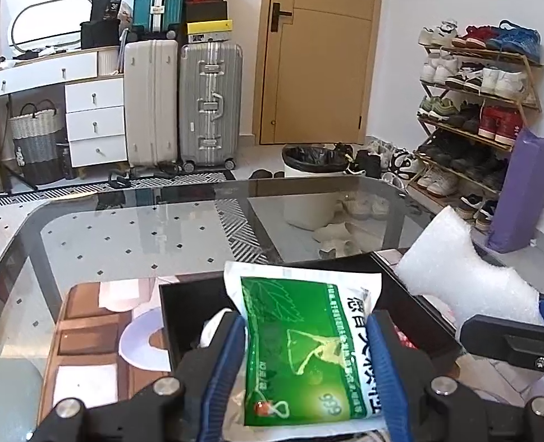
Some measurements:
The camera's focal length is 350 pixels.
The spot at (x=82, y=296) lies at roughly 0.320 m from the camera.
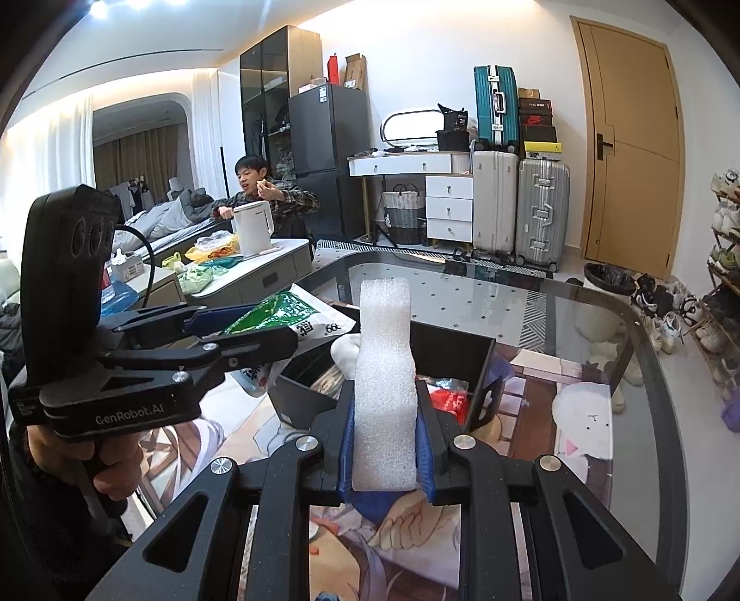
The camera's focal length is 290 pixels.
The open black box at (x=463, y=356) lies at roughly 0.263 m from the camera.
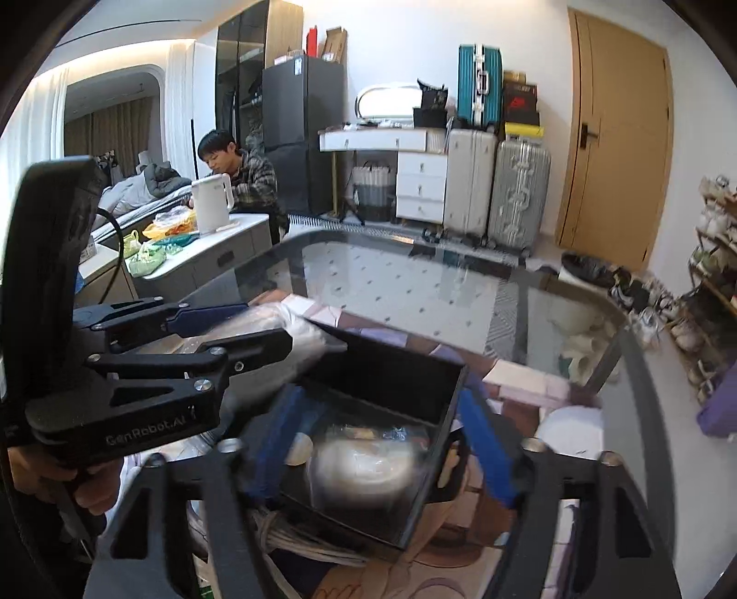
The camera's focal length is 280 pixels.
The white kettle at (x=212, y=203) lies at roughly 0.902 m from the camera.
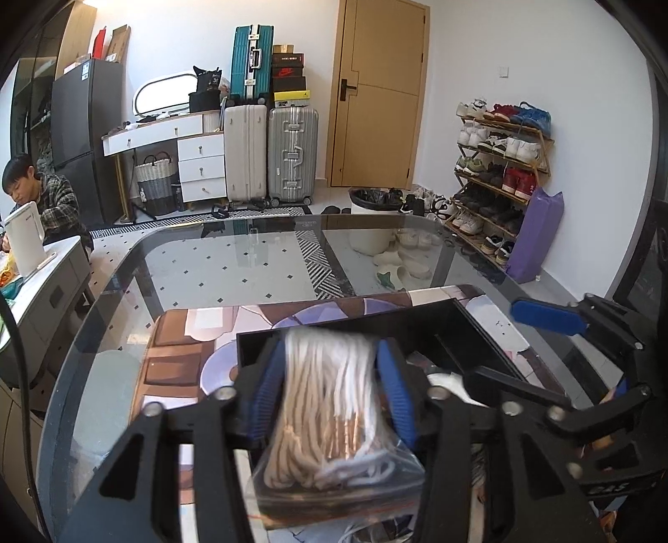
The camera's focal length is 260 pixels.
The patterned mat at (x=180, y=347) lies at roughly 0.222 m from the camera.
